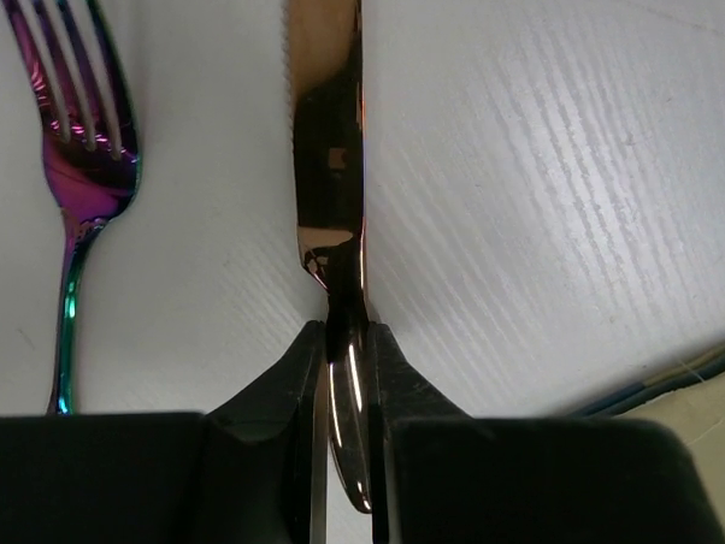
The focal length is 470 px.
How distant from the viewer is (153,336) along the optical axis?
0.503 ft

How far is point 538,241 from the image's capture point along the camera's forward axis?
0.14m

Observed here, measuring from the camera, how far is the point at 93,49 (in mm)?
118

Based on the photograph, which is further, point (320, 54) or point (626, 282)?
point (626, 282)

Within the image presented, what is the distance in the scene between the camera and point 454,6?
4.48 inches

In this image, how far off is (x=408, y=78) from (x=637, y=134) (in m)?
0.06

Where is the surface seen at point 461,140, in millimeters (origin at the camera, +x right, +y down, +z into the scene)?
(27, -35, 126)

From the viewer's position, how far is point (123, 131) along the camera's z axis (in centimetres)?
12.6

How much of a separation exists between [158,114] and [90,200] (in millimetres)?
32

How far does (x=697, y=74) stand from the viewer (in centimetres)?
11.7

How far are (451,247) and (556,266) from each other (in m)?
0.03

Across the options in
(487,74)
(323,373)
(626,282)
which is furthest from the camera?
(626,282)

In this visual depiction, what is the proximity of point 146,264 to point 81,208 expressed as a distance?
2.3 cm

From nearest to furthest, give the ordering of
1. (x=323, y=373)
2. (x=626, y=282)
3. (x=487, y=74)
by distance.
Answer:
(x=323, y=373)
(x=487, y=74)
(x=626, y=282)

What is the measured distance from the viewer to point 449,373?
6.09 inches

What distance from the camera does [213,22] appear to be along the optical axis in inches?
4.60

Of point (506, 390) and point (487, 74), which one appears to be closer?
point (487, 74)

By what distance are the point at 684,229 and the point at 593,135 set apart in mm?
41

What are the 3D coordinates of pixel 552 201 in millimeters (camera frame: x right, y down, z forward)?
(53, -20, 131)

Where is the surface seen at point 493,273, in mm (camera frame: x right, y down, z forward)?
(39, 1, 140)

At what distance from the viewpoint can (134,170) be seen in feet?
0.43

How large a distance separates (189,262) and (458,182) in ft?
0.27
